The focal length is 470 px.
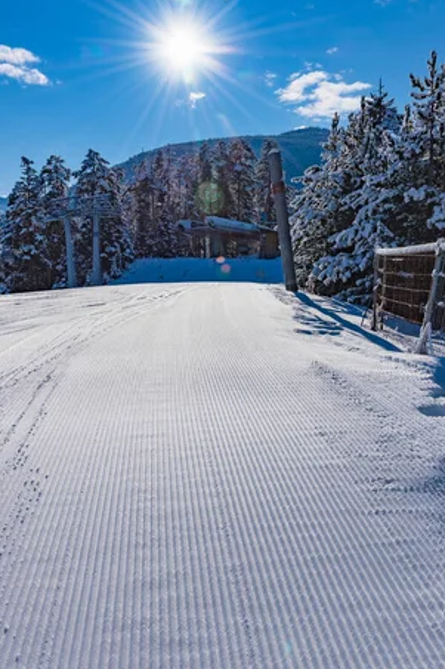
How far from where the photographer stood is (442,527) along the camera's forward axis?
1.78 meters

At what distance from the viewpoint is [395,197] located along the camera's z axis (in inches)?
400

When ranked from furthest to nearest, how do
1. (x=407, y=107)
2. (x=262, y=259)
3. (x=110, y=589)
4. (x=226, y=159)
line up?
(x=226, y=159)
(x=262, y=259)
(x=407, y=107)
(x=110, y=589)

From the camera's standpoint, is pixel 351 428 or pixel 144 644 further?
pixel 351 428

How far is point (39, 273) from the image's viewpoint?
1102 inches

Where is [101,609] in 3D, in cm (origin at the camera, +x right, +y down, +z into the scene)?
(-36, 83, 141)

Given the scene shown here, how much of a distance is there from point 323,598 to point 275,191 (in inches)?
408

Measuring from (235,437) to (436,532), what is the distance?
3.40ft

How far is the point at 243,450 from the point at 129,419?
74 cm

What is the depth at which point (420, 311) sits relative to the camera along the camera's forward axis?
6.38m

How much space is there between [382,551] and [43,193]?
106 ft

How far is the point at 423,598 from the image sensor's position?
144 centimetres

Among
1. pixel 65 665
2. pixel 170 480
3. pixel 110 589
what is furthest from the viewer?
pixel 170 480

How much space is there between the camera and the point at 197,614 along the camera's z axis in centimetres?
138

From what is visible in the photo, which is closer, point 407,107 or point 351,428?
point 351,428

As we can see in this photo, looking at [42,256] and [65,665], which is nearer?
[65,665]

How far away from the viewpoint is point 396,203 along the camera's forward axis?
10084mm

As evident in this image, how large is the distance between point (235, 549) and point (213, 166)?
43.0m

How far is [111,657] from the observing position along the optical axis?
1.25 meters

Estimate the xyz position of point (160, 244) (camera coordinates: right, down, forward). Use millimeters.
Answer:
(-5123, -7414, 39308)

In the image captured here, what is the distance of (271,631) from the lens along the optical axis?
133 centimetres

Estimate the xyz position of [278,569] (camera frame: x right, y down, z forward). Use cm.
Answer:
(19, 79, 155)

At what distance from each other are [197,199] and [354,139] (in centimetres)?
3155
